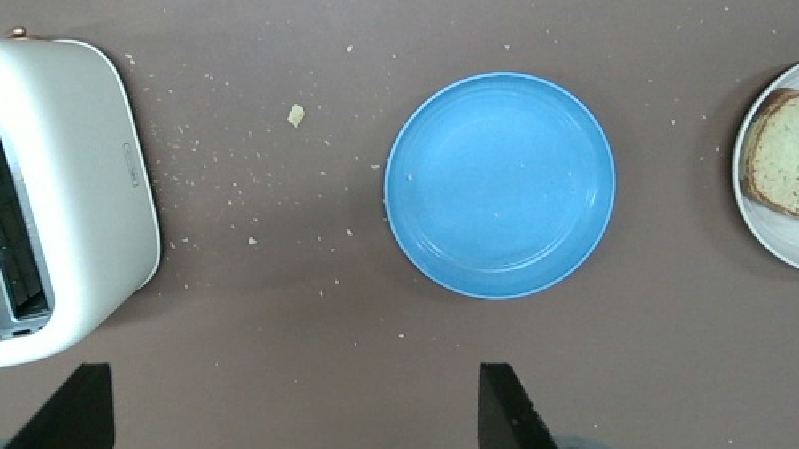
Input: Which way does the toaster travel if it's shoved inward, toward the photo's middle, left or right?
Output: right
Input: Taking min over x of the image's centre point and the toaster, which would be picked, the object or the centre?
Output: the object
